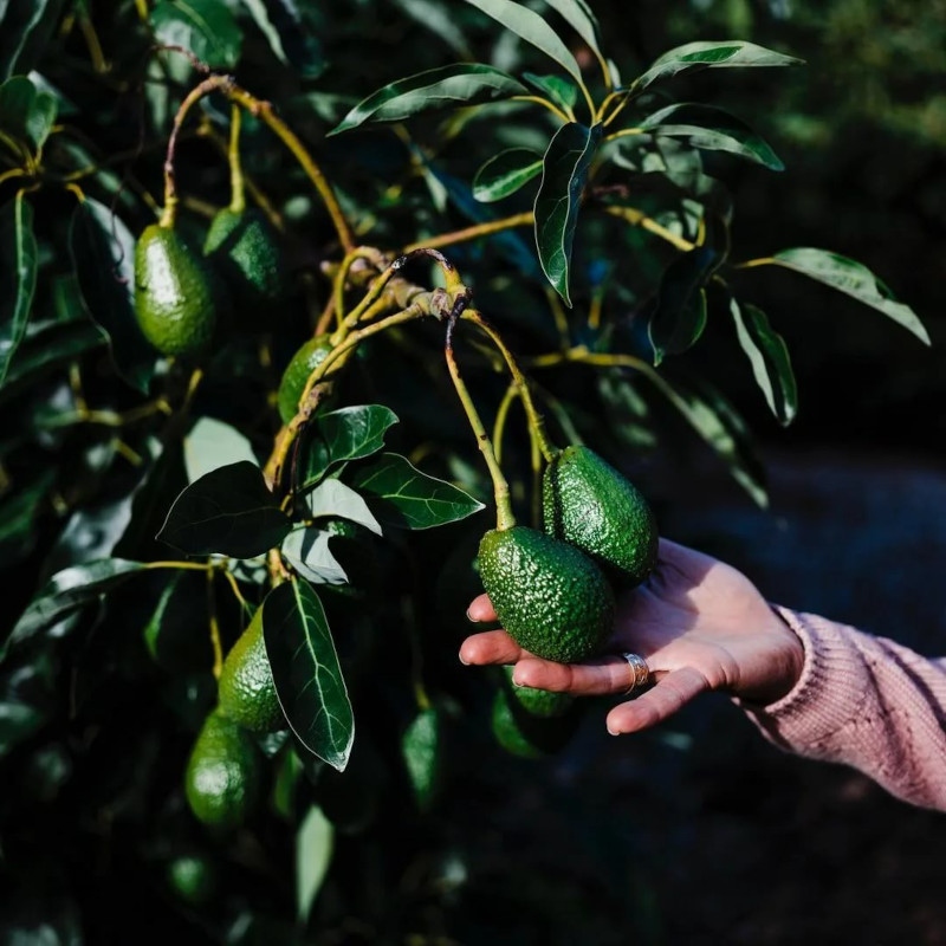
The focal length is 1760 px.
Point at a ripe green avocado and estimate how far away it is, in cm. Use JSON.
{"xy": [545, 593], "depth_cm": 94.2}
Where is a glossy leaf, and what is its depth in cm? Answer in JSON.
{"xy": [433, 94], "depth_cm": 102.9}
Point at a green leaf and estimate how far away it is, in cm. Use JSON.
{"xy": [111, 289], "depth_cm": 108.9}
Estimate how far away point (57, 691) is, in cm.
121.7
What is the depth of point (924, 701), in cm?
121.0
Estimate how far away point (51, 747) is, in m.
1.305
